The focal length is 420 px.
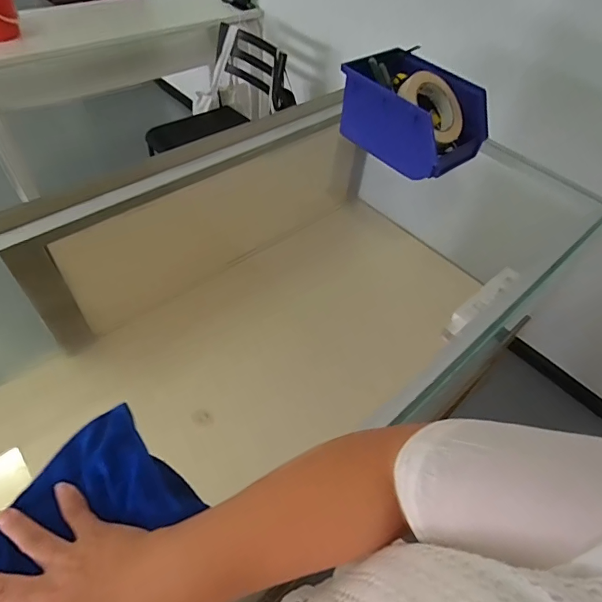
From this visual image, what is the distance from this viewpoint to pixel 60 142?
2.342m

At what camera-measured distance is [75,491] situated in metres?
0.344

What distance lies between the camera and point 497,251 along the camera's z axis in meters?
0.878

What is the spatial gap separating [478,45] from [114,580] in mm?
1731

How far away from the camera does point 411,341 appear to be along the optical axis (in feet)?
3.555

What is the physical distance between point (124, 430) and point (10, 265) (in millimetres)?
363

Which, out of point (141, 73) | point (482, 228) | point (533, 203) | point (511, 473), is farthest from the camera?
point (141, 73)

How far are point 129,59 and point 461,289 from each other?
199.6 cm

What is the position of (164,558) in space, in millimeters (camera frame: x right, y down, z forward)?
(-94, 178, 292)

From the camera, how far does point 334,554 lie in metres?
0.307

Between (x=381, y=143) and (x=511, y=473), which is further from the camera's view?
(x=381, y=143)

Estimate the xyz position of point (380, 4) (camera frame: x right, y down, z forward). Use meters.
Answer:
(0.299, -1.115, 1.596)

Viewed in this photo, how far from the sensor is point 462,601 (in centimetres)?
19.4

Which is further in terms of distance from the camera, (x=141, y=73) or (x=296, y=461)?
(x=141, y=73)

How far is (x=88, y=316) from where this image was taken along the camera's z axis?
77.2 cm

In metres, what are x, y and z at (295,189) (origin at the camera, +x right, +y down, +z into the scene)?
(-0.011, -0.223, 0.851)

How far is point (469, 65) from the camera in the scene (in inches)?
59.99

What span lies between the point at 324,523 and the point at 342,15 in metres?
1.923

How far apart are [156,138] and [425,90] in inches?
50.98

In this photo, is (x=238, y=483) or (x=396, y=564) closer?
(x=396, y=564)

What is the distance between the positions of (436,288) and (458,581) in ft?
2.864

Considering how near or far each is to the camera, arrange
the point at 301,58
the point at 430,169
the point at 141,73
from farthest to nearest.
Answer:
1. the point at 141,73
2. the point at 301,58
3. the point at 430,169

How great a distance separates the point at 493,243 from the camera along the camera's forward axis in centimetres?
87.8
